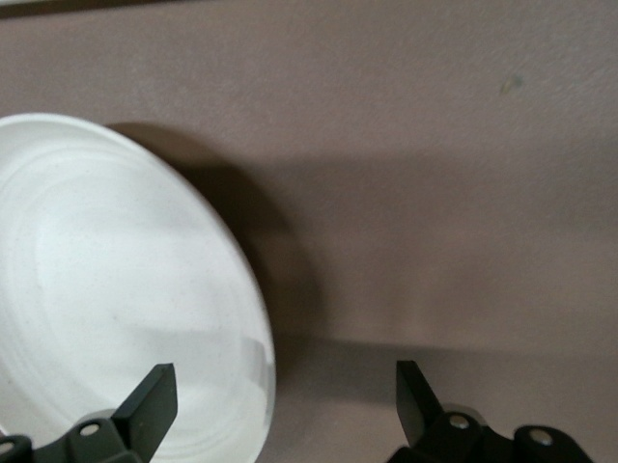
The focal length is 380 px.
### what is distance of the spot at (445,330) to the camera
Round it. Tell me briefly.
Roughly 15cm from the viewpoint.

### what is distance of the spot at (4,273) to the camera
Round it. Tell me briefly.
Roughly 20cm from the viewpoint.

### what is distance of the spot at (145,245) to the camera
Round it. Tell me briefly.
Roughly 18cm from the viewpoint.

